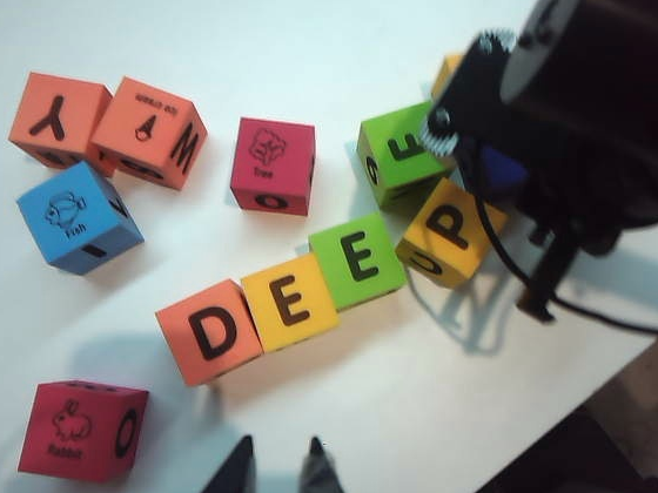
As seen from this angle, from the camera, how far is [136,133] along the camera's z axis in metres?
0.353

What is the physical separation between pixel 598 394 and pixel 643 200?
1.019 metres

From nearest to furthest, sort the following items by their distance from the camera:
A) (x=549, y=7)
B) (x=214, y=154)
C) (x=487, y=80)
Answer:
(x=549, y=7) < (x=487, y=80) < (x=214, y=154)

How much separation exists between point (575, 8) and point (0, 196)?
395 millimetres

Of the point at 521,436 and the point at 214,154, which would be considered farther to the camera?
the point at 214,154

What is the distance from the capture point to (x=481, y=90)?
0.268m

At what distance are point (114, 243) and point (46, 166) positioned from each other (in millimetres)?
93

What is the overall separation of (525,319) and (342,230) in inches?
6.01

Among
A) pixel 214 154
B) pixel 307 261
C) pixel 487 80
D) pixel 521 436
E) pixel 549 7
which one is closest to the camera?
pixel 549 7

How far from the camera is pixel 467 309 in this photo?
384 millimetres

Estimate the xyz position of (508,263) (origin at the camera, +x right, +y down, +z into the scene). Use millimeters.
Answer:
(97, 9, 287)

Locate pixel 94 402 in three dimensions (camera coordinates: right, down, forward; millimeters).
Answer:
(-139, 92, 319)

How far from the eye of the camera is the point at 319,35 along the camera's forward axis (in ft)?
1.399

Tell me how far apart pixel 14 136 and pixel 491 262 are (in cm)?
33.7

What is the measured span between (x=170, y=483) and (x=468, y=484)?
0.651 ft

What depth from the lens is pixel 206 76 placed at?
0.417 m

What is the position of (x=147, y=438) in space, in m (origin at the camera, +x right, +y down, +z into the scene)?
(-0.122, 0.130, 0.363)

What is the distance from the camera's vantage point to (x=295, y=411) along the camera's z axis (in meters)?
0.368

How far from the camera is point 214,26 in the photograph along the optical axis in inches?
16.79

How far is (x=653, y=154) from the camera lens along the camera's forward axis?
0.591ft

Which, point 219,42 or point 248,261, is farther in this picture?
point 219,42

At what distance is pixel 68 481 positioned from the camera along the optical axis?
356 millimetres

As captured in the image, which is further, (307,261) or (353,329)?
(353,329)
